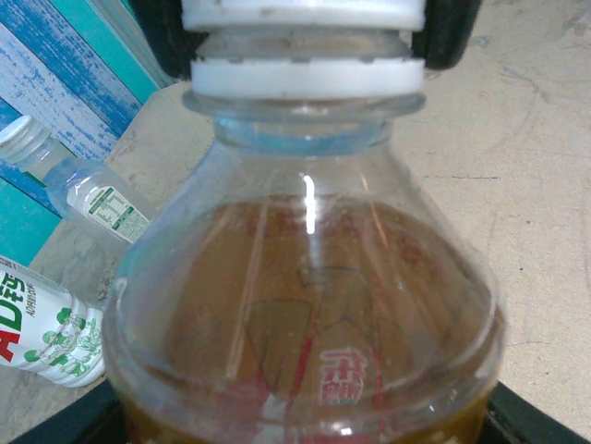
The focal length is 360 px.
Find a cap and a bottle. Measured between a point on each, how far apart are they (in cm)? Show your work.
Cap: pixel (23, 136), depth ≈ 27.5 cm
Bottle: pixel (89, 194), depth ≈ 31.4 cm
Difference across the image ≈ 5.1 cm
Depth difference = 31.4 - 27.5 = 3.9 cm
Total distance = sqrt(difference across the image^2 + depth difference^2) = sqrt(5.1^2 + 3.9^2) = 6.4 cm
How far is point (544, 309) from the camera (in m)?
0.19
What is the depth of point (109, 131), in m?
0.65
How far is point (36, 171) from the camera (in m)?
0.29
